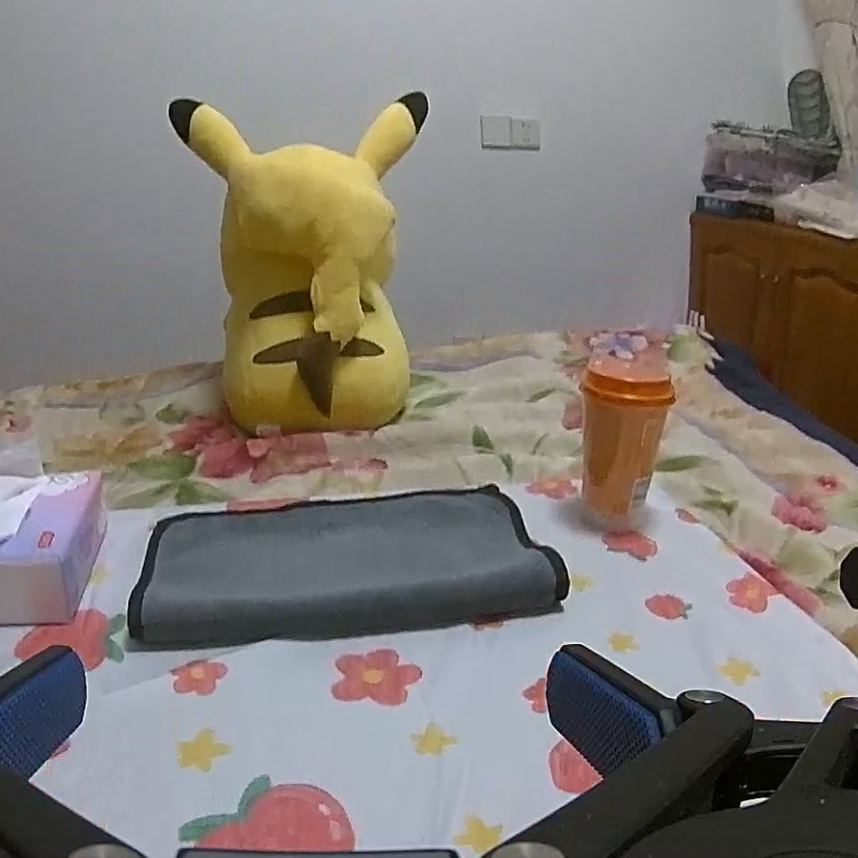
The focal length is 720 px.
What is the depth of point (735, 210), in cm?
164.0
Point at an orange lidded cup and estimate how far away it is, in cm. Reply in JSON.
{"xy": [624, 442], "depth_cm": 54.8}
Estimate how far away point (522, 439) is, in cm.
82.6
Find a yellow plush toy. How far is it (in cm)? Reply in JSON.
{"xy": [310, 282], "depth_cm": 82.2}
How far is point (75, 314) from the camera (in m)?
1.77
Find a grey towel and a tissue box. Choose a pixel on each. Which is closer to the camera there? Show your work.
Grey towel: pixel (344, 567), depth ~ 52.0 cm
Tissue box: pixel (31, 548), depth ~ 46.8 cm
Depths: 46.8 < 52.0
Closer: tissue box
